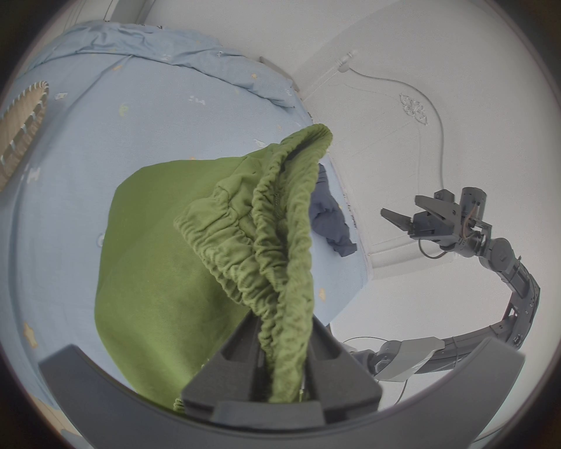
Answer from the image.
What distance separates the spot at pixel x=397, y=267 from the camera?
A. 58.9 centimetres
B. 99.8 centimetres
A. 58.9 centimetres

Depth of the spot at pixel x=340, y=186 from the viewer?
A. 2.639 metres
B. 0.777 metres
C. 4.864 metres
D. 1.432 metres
B. 0.777 metres

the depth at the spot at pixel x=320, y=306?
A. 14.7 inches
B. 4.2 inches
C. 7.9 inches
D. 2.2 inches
A. 14.7 inches

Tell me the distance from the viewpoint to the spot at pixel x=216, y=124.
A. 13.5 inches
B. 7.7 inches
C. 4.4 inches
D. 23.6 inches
A. 13.5 inches

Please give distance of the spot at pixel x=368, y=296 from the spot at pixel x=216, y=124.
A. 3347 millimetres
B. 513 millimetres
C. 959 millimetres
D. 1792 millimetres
C. 959 millimetres

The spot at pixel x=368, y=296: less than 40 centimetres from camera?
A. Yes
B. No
B. No

